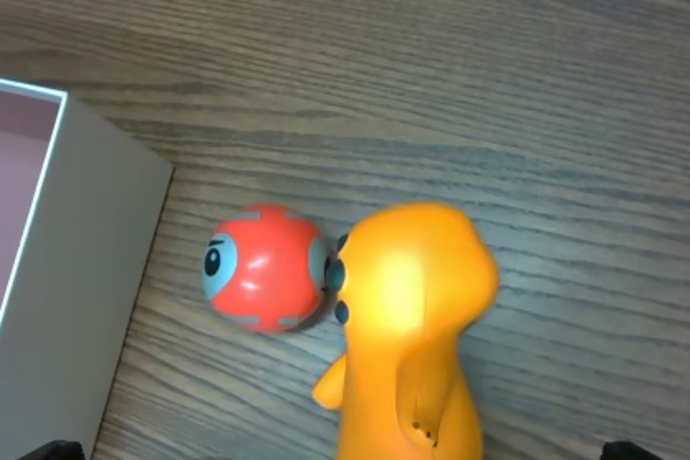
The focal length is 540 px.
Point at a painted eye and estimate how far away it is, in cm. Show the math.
Position in the image: (215, 263)
Endpoints: (220, 235), (220, 292)
Apparent size = 292 - 235 = 57 px
Physical size ≈ 2.4 cm
Distance from the camera = focal length * physical size / apparent size = 540 * 2.4 / 57 = 22.7 cm
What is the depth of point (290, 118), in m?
0.291
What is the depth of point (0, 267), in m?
0.308
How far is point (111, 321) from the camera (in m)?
0.278
